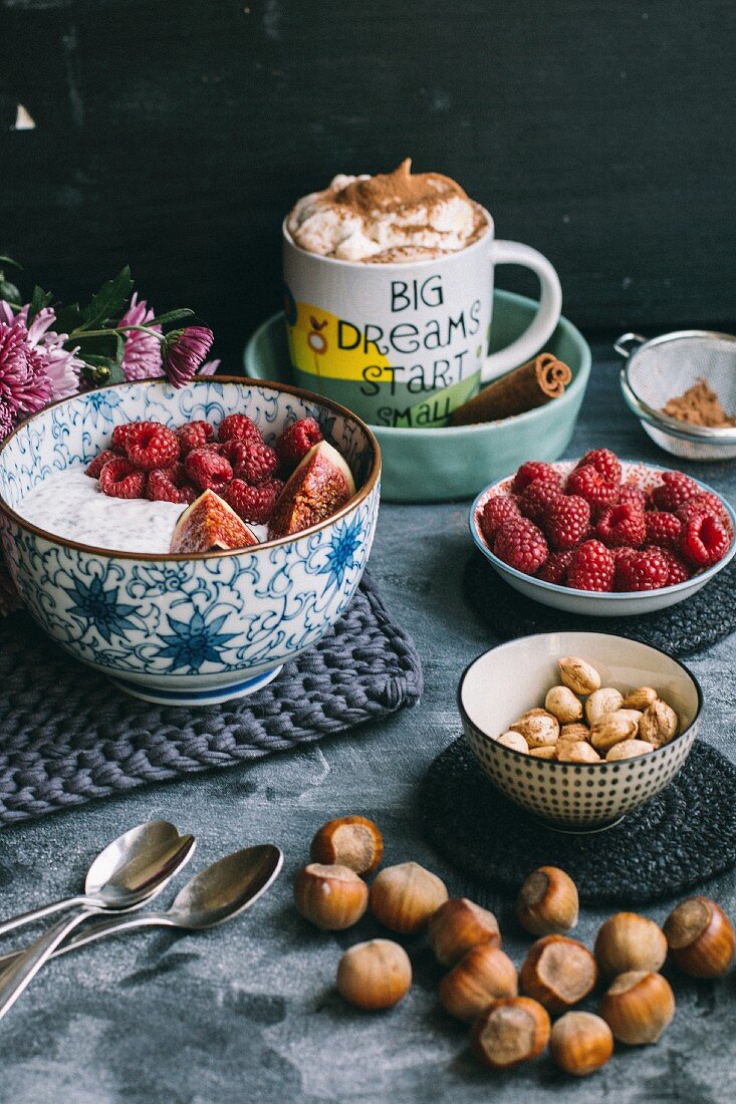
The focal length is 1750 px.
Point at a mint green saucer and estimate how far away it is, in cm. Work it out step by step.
Pixel: (459, 444)
Endpoints: (246, 371), (574, 418)
Apparent span = √((574 - 246)² + (418 - 371)²) = 331 px
Physical span ≈ 14.2 cm
Depth = focal length × physical span / apparent span = 1750 × 14.2 / 331 = 75.1 cm
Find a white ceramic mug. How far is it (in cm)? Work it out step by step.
Pixel: (407, 328)
Endpoints: (289, 341), (559, 310)
Apparent span = √((559 - 289)² + (341 - 310)²) = 272 px
Physical span ≈ 11.7 cm
Depth = focal length × physical span / apparent span = 1750 × 11.7 / 272 = 75.3 cm
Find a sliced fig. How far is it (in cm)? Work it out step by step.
Pixel: (311, 492)
Endpoints: (272, 539), (340, 456)
Apparent span = √((340 - 272)² + (539 - 456)²) = 107 px
Physical span ≈ 3.8 cm
Depth = focal length × physical span / apparent span = 1750 × 3.8 / 107 = 62.1 cm
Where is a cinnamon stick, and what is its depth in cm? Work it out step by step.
Pixel: (516, 390)
Endpoints: (450, 423), (568, 367)
Apparent span = √((568 - 450)² + (423 - 367)²) = 131 px
Physical span ≈ 5.6 cm
Depth = focal length × physical span / apparent span = 1750 × 5.6 / 131 = 74.8 cm
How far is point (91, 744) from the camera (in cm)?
61.3
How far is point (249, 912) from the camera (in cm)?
56.0
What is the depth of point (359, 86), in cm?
80.2
